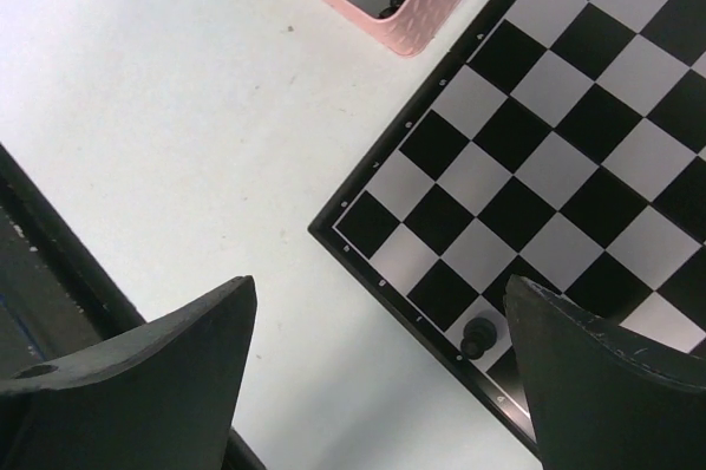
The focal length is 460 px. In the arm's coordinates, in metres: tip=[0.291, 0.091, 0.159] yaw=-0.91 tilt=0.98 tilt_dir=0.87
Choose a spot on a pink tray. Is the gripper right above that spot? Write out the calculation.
Pink tray: at (407, 31)
Going straight down, the gripper lands at: (447, 275)
Gap right in the image: about -0.018 m
Gap up in the image: about 0.142 m
Image right, in the arm's axes = (cos(yaw), sin(yaw)) = (cos(-0.91), sin(-0.91)) = (0.614, -0.790)
Image up, in the arm's axes = (-sin(yaw), cos(yaw)) = (0.790, 0.614)
Move = gap right * image right + gap up * image up = -0.018 * (0.614, -0.790) + 0.142 * (0.790, 0.614) = (0.101, 0.101) m
Goal = tip + move = (0.291, 0.091) + (0.101, 0.101) = (0.392, 0.192) m
Distance to move = sqrt(0.101^2 + 0.101^2) = 0.143 m
Lined up (within 0.02 m)? 0.143 >= 0.02, so no
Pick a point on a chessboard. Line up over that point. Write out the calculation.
Chessboard: at (573, 154)
Going straight down, the gripper lands at: (447, 275)
Gap right in the image: about 0.071 m
Gap up in the image: about 0.067 m
Image right, in the arm's axes = (cos(yaw), sin(yaw)) = (cos(-0.91), sin(-0.91)) = (0.614, -0.790)
Image up, in the arm's axes = (-sin(yaw), cos(yaw)) = (0.790, 0.614)
Move = gap right * image right + gap up * image up = 0.071 * (0.614, -0.790) + 0.067 * (0.790, 0.614) = (0.097, -0.015) m
Goal = tip + move = (0.291, 0.091) + (0.097, -0.015) = (0.388, 0.076) m
Distance to move = sqrt(0.097^2 + (-0.015)^2) = 0.098 m
Lined up already (within 0.02 m)? 0.098 >= 0.02, so no
